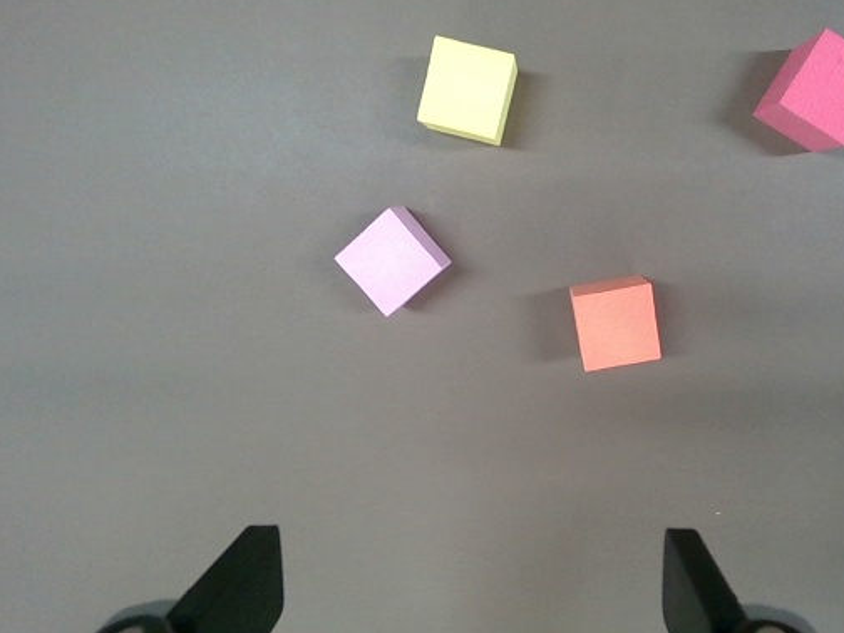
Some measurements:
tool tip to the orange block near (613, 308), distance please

around 13.9 in

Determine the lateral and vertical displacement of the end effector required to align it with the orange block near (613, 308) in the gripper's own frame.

right 3.4 in, up 1.6 in

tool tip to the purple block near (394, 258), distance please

around 14.4 in

